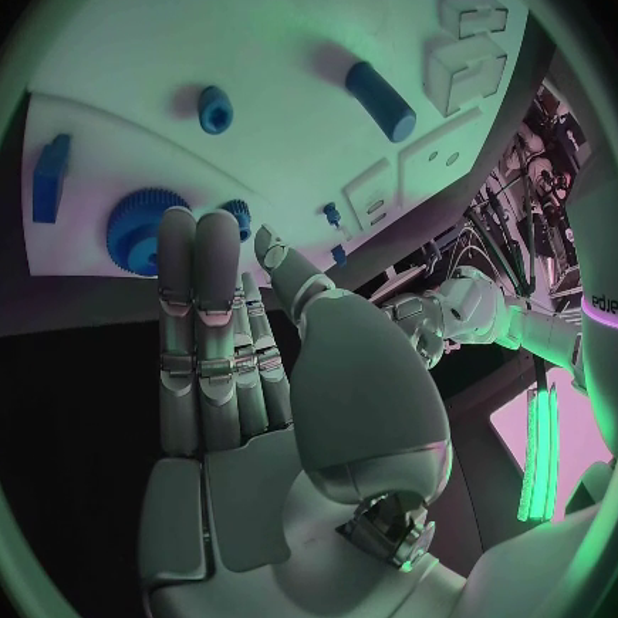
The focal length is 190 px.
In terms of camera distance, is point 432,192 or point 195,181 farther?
point 432,192

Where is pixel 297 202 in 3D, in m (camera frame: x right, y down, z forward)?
(-0.010, -0.075, 0.160)

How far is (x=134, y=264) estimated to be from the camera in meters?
0.087

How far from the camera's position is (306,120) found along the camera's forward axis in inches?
3.60

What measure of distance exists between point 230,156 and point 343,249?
0.218m

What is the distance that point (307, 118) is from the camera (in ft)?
0.299

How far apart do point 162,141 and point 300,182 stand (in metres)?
0.100

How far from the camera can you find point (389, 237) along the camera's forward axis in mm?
367

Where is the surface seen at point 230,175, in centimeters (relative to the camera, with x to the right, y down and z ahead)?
(-4.8, -6.7, 10.3)

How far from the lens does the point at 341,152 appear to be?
0.422 feet

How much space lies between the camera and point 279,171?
11.8cm

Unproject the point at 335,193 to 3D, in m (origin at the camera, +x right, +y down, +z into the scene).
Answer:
(0.027, -0.090, 0.174)

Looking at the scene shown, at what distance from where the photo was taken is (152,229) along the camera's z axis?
0.083 metres

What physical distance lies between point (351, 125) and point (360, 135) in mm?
14

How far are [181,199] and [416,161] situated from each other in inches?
8.40

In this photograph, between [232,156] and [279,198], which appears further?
[279,198]

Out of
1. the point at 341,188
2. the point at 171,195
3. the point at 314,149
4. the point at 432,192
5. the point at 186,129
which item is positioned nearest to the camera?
the point at 186,129

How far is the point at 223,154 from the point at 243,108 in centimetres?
2.3

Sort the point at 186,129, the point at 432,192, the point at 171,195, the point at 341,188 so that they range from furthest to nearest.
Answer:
the point at 432,192 > the point at 341,188 > the point at 171,195 > the point at 186,129

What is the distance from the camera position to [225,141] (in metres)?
0.080

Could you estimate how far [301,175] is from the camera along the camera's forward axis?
13.2 cm

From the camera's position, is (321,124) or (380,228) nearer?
(321,124)
